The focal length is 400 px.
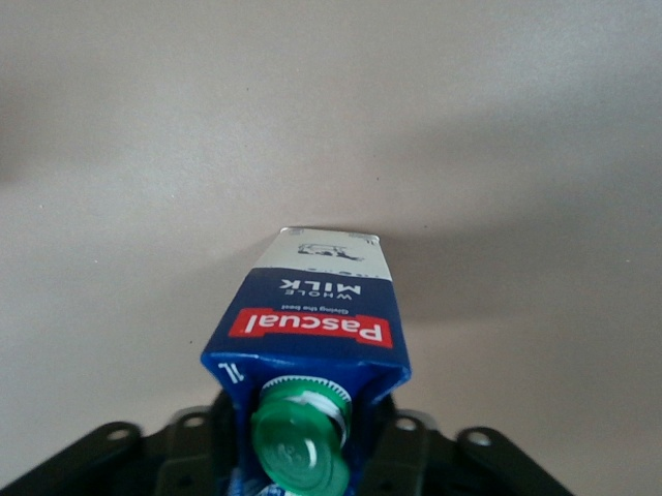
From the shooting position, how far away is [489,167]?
288mm

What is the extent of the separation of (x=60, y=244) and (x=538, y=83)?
1.249 ft

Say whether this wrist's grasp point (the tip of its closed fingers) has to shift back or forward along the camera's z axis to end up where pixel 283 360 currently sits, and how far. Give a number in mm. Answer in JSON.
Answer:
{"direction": "back", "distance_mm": 41}

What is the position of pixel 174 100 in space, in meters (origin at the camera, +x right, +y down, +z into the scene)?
(-0.116, -0.110, 0.289)

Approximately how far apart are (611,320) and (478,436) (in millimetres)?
268

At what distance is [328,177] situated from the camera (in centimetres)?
29.6

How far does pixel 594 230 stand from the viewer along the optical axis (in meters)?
0.294

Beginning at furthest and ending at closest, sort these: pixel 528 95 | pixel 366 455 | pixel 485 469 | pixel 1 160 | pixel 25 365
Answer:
pixel 25 365
pixel 1 160
pixel 528 95
pixel 366 455
pixel 485 469

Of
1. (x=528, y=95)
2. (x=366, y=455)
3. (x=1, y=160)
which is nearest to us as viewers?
(x=366, y=455)

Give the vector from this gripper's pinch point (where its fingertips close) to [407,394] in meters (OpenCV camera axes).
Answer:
(0.071, 0.057, 0.171)

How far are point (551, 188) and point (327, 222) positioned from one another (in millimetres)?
165

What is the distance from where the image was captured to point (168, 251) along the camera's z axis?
1.042 feet

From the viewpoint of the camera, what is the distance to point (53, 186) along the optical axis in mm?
310

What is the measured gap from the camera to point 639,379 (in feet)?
1.049

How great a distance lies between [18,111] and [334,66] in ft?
0.784

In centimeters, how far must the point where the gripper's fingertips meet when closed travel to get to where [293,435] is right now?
4.6

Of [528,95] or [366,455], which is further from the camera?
[528,95]

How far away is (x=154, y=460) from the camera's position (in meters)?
0.106

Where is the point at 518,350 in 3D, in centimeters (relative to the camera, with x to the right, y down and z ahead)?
(14.8, 7.9, 32.0)

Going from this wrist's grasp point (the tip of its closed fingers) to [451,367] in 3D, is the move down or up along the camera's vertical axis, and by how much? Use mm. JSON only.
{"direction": "down", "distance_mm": 32}

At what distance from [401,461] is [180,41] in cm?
29.8

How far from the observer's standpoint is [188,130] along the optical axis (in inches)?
11.58

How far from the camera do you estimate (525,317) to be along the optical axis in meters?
0.313

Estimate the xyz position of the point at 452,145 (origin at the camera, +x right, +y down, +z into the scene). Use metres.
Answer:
(0.084, -0.077, 0.285)

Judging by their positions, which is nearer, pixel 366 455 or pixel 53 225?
pixel 366 455

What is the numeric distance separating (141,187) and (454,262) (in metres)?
0.247

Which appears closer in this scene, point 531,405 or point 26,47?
point 26,47
